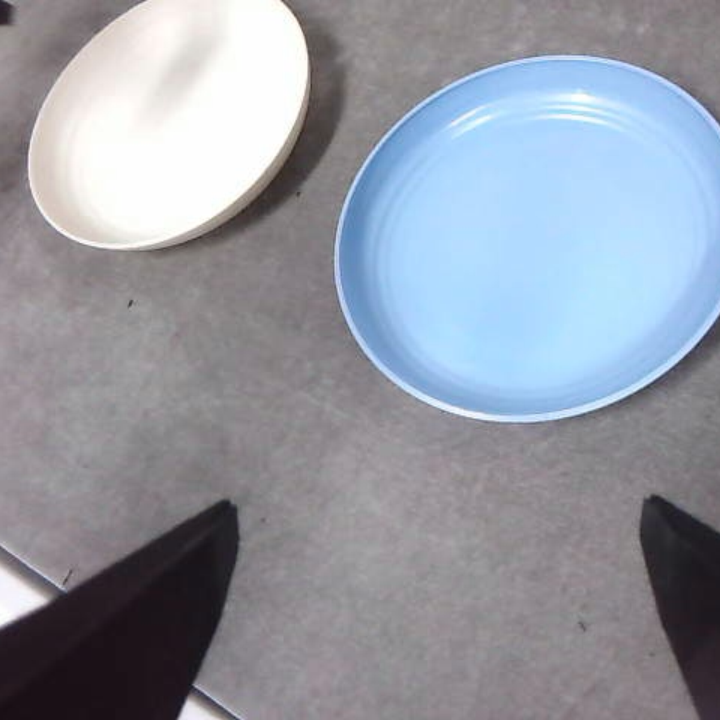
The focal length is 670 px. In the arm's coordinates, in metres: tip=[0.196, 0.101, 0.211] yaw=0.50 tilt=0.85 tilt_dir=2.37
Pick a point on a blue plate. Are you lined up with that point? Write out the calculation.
Blue plate: at (542, 231)
Spot straight below the gripper: (579, 606)
Offset right in the image ~ -0.003 m
Offset up in the image ~ 0.182 m
Image right, in the arm's axes = (cos(yaw), sin(yaw)) = (cos(0.50), sin(0.50)) = (0.878, 0.479)
Image up, in the arm's axes = (-sin(yaw), cos(yaw)) = (-0.479, 0.878)
Move = offset right * image right + offset up * image up = -0.003 * (0.878, 0.479) + 0.182 * (-0.479, 0.878) = (-0.090, 0.158) m
Target = tip + move = (0.196, 0.101) + (-0.090, 0.158) = (0.106, 0.259) m
Length of the move = sqrt((-0.090)**2 + 0.158**2) = 0.182 m
Lined up (within 0.02 m)? 0.182 >= 0.02, so no
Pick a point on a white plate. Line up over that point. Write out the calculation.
White plate: at (173, 119)
Spot straight below the gripper: (579, 606)
Offset right in the image ~ -0.237 m
Offset up in the image ~ 0.304 m
Image right, in the arm's axes = (cos(yaw), sin(yaw)) = (cos(0.50), sin(0.50)) = (0.878, 0.479)
Image up, in the arm's axes = (-sin(yaw), cos(yaw)) = (-0.479, 0.878)
Move = offset right * image right + offset up * image up = -0.237 * (0.878, 0.479) + 0.304 * (-0.479, 0.878) = (-0.354, 0.153) m
Target = tip + move = (0.196, 0.101) + (-0.354, 0.153) = (-0.158, 0.254) m
Length of the move = sqrt((-0.354)**2 + 0.153**2) = 0.386 m
Already lined up (within 0.02 m)? 0.386 >= 0.02, so no
